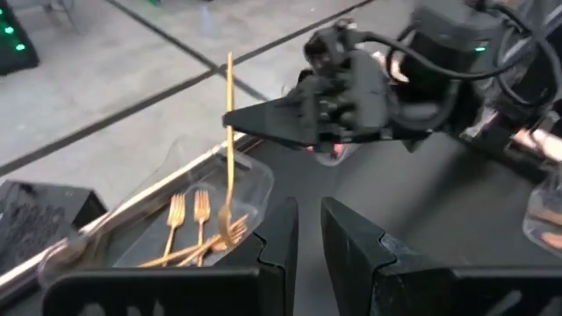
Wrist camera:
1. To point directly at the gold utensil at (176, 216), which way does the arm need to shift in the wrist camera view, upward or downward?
Down
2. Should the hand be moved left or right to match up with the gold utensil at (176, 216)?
Left
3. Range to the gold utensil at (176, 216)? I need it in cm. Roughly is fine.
46 cm
